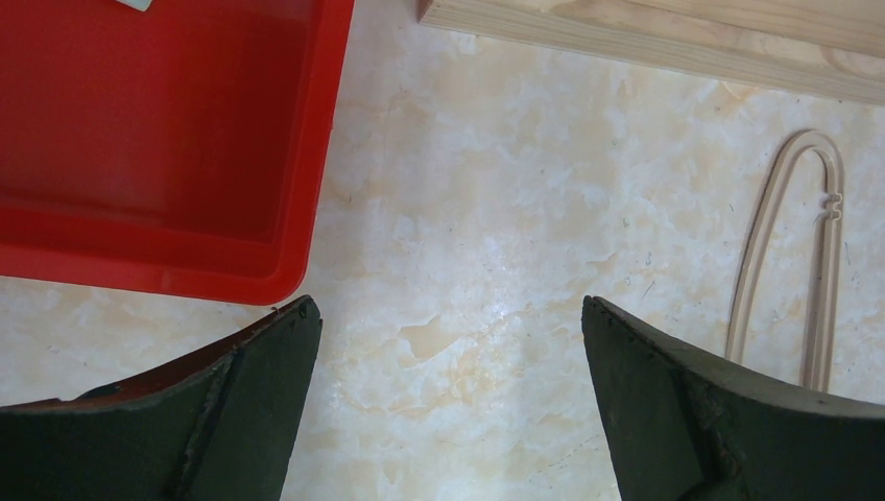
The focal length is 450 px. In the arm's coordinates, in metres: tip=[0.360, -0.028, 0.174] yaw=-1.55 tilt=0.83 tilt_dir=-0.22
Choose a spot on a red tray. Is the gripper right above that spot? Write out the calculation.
Red tray: pixel (167, 101)
Spot straight below the gripper: (391, 263)
Gap right in the image ~ -0.128 m
Gap up in the image ~ 0.097 m
Image right, in the arm's axes = (cos(yaw), sin(yaw)) = (cos(-1.55), sin(-1.55)) = (0.021, -1.000)
Image up, in the arm's axes = (-sin(yaw), cos(yaw)) = (1.000, 0.021)
Move = gap right * image right + gap up * image up = -0.128 * (0.021, -1.000) + 0.097 * (1.000, 0.021) = (0.094, 0.130) m
New position = tip + move = (0.360, -0.028) + (0.094, 0.130) = (0.454, 0.102) m
Length of the move = sqrt(0.094**2 + 0.130**2) = 0.160 m
Lined up (within 0.02 m)? 0.160 >= 0.02, so no
